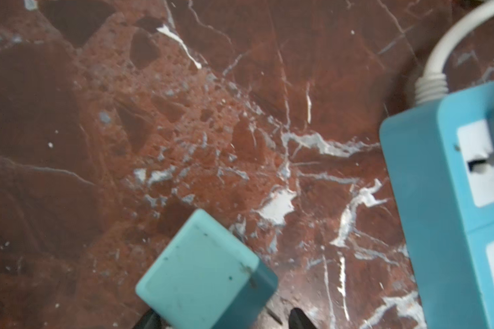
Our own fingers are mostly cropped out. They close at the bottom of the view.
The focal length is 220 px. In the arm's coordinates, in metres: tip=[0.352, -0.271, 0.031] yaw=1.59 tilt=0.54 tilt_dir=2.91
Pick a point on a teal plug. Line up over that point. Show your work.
Teal plug: at (206, 282)
Going straight down, the gripper lands at: (224, 320)
Gap right in the picture: about -0.009 m
Gap up in the picture: about 0.018 m
Picture right, in the arm's axes = (cos(yaw), sin(yaw)) = (cos(1.59), sin(1.59)) = (-0.019, 1.000)
Picture up, in the arm's axes = (-sin(yaw), cos(yaw)) = (-1.000, -0.019)
Move = gap right * picture right + gap up * picture up = -0.009 * (-0.019, 1.000) + 0.018 * (-1.000, -0.019) = (-0.018, -0.009) m
Target = tip + move = (0.352, -0.271) + (-0.018, -0.009) = (0.334, -0.280) m
Distance to move = sqrt((-0.018)^2 + (-0.009)^2) = 0.02012 m
Lined up before the move (within 0.02 m)? 0.02012 >= 0.02, so no
